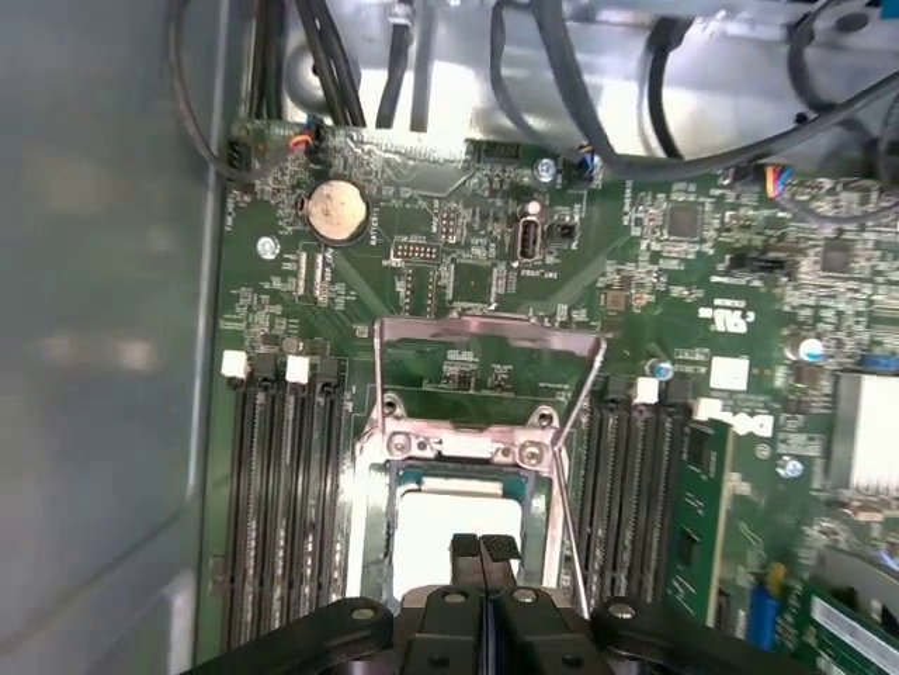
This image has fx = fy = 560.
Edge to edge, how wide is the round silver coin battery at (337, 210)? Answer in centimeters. Roughly 2.1 cm
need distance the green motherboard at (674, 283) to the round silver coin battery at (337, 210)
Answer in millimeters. Roughly 124 mm
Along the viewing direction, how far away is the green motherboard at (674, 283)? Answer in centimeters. Roughly 20.3 cm
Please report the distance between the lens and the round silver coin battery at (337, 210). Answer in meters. Roughly 0.192 m
